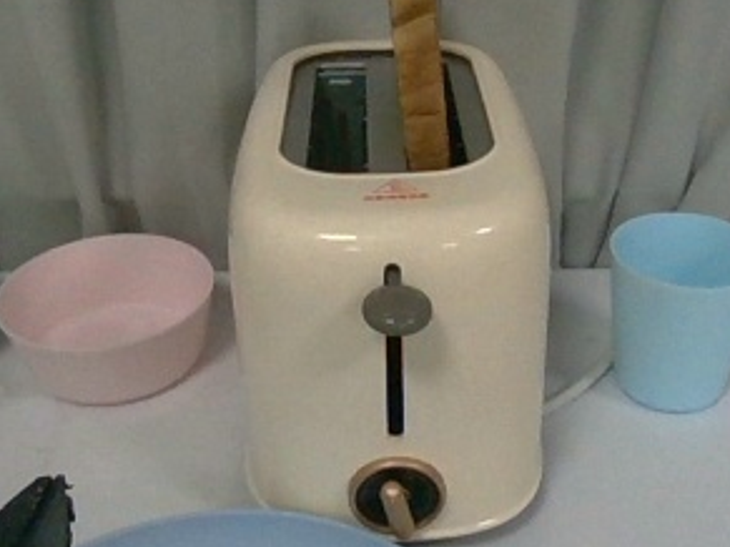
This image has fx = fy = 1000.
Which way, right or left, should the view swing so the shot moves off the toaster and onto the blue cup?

Right.

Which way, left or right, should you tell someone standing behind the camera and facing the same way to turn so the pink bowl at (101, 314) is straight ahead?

Left.

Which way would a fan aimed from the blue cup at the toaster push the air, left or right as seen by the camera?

Left.

